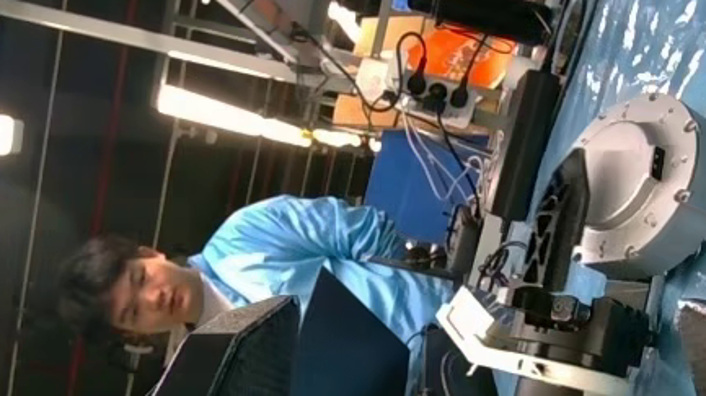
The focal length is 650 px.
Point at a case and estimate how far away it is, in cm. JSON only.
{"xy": [643, 184], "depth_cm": 28.8}
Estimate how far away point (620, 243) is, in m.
0.304
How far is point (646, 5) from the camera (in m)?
0.518
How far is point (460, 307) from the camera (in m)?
0.376
